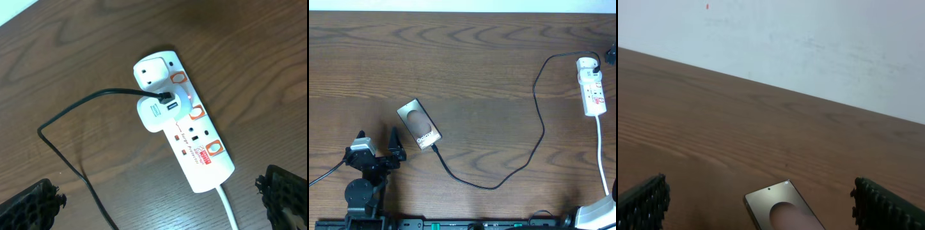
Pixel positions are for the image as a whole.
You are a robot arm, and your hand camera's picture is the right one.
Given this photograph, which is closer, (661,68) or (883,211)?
(883,211)

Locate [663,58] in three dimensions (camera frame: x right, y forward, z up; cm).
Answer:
(-31.7, 59.7, 16.6)

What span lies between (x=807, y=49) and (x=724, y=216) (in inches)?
18.25

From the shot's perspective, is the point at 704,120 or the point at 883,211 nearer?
the point at 883,211

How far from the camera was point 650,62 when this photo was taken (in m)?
0.56

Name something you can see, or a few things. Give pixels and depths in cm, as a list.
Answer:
- white wall [815, 38]: 55.2 cm

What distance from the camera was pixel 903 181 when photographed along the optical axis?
0.40 metres

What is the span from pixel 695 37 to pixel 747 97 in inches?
9.03

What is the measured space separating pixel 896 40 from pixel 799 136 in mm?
379

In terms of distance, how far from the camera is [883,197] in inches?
2.96

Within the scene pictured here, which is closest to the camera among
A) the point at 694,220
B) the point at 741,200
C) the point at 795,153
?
the point at 694,220

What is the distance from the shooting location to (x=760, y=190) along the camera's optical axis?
11.14 inches

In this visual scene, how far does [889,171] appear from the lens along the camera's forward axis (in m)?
0.41

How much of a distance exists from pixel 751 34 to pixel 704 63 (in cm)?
16.2

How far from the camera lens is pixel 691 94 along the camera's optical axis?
0.47m

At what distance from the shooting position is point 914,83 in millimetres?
606

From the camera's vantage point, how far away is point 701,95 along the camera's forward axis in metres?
0.47

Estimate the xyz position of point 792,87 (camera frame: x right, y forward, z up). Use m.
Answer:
(0.062, 0.625, 0.083)
